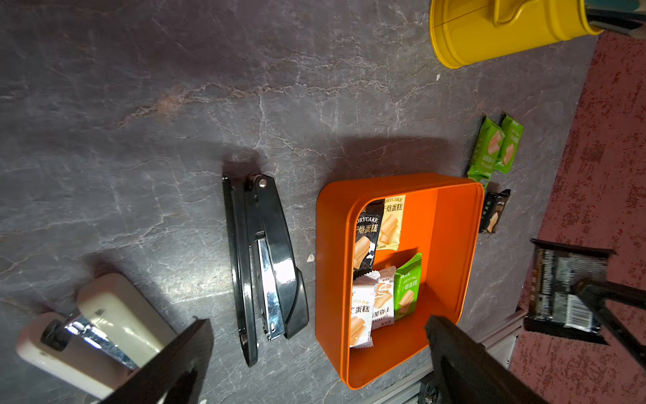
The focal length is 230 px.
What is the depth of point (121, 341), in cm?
14.2
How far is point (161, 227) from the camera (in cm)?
16.4
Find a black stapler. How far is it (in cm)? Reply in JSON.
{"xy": [261, 253], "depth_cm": 17.9}
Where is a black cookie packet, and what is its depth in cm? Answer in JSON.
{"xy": [494, 199], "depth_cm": 35.8}
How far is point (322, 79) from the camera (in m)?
0.197
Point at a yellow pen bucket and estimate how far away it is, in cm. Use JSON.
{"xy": [478, 30], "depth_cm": 20.5}
